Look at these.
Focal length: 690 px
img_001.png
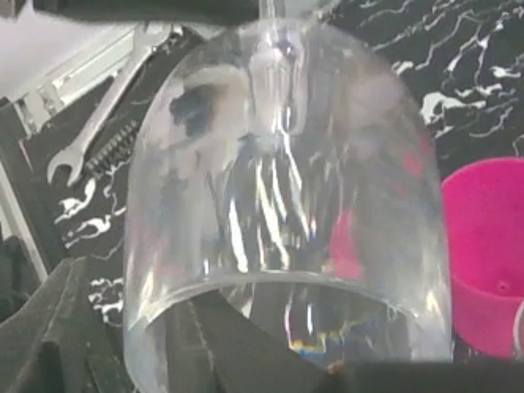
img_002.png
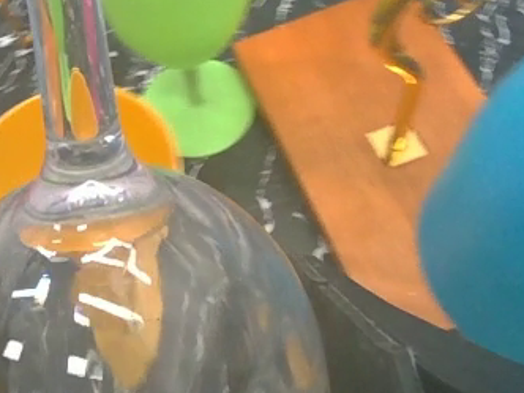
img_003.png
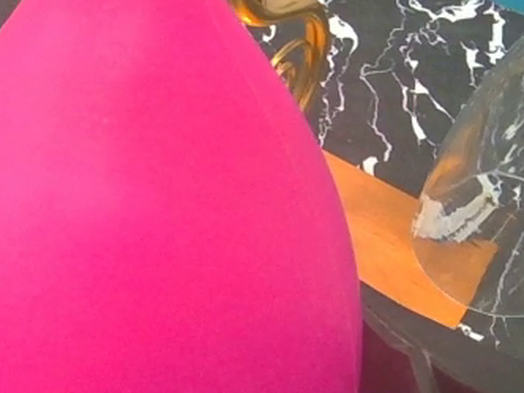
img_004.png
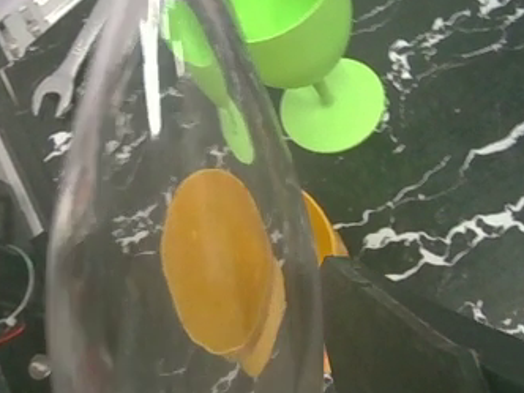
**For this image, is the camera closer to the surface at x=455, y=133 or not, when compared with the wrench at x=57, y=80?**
yes

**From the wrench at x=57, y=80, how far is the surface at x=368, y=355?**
approx. 532 mm

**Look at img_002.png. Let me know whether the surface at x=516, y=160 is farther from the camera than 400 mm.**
no

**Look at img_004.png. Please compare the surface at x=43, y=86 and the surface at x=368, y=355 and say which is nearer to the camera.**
the surface at x=368, y=355

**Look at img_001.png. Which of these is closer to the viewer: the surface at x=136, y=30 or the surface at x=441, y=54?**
the surface at x=441, y=54

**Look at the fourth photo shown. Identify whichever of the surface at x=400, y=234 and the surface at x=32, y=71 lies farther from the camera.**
the surface at x=32, y=71

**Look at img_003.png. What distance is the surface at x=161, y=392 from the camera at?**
approx. 75 mm

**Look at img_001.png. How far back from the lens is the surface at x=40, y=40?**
approx. 790 mm

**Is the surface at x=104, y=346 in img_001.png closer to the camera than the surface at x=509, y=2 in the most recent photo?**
no

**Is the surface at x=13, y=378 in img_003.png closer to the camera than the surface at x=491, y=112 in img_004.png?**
yes

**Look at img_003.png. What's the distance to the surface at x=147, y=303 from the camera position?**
approx. 73 mm

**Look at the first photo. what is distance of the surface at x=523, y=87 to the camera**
approx. 616 mm

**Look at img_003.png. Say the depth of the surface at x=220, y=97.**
approx. 77 mm

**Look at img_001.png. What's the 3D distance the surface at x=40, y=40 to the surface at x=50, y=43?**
approx. 14 mm

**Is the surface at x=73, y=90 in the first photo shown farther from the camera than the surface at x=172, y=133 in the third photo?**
yes

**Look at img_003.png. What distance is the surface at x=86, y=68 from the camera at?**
approx. 73 mm

